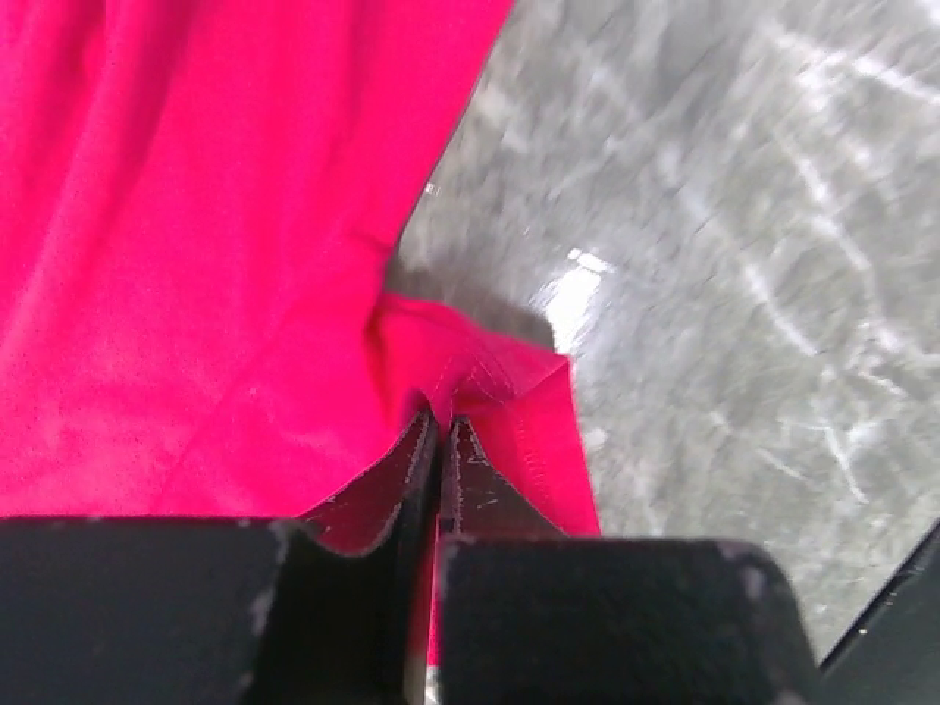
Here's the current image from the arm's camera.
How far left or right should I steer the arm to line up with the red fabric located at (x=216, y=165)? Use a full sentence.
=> Lining my fingers up with the red fabric located at (x=216, y=165) takes a sideways move of 67 mm left.
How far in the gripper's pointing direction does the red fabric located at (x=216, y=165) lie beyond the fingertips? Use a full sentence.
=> Along where the gripper points, the separation between its tips and the red fabric located at (x=216, y=165) is 64 mm.
